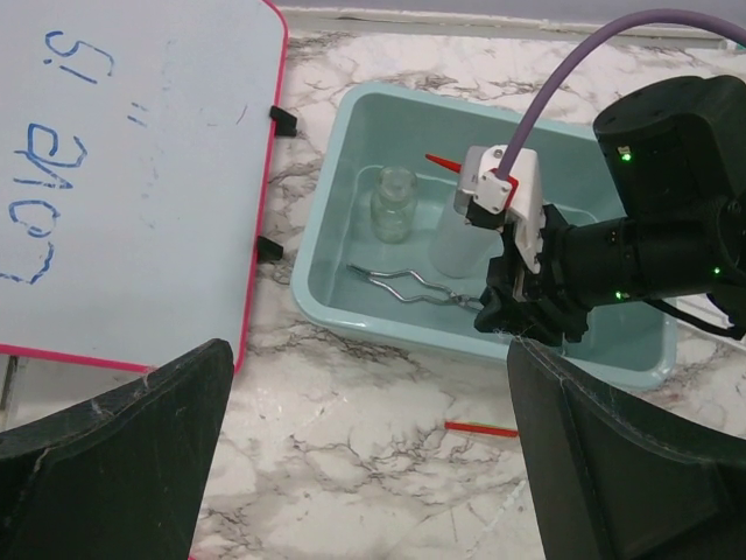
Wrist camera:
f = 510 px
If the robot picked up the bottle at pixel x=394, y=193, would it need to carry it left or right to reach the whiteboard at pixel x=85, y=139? Left
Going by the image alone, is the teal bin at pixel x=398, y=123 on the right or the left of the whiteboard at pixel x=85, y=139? Right
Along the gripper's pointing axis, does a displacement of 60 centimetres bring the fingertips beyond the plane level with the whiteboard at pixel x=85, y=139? Yes
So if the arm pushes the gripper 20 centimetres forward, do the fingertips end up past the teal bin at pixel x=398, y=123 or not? No
